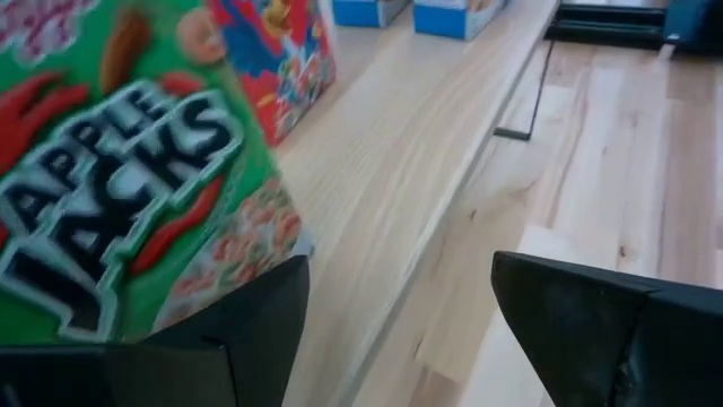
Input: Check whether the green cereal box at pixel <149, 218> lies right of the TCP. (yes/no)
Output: No.
